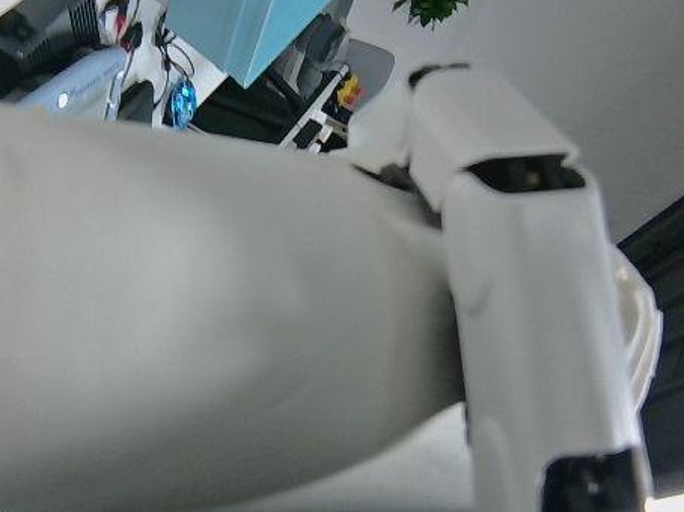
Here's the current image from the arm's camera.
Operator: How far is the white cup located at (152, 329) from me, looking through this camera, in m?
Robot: 0.11m
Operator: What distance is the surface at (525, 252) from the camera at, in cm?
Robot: 11cm
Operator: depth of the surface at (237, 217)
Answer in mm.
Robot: 114mm
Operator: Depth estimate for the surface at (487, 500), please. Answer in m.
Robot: 0.11m
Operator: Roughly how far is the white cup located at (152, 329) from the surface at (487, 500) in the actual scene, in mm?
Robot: 59mm
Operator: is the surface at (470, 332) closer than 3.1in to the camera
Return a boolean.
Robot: False
